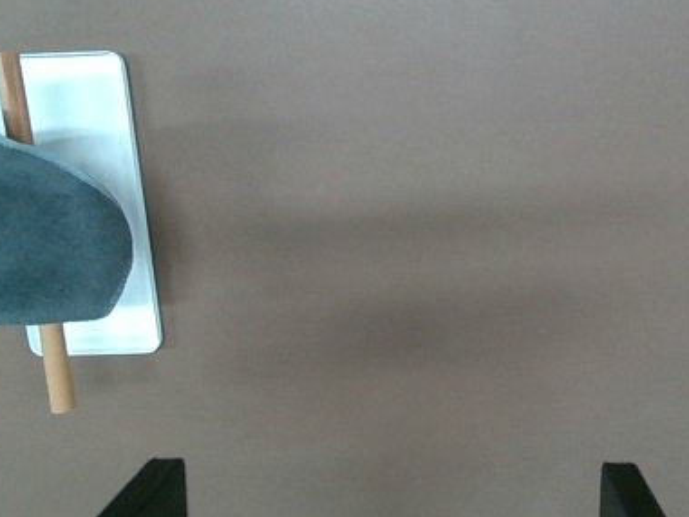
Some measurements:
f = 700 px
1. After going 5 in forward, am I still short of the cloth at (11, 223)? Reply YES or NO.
YES
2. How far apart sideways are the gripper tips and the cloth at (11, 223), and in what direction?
left by 10.2 in
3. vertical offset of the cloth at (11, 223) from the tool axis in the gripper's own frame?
up by 1.2 in
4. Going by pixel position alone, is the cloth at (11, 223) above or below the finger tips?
above
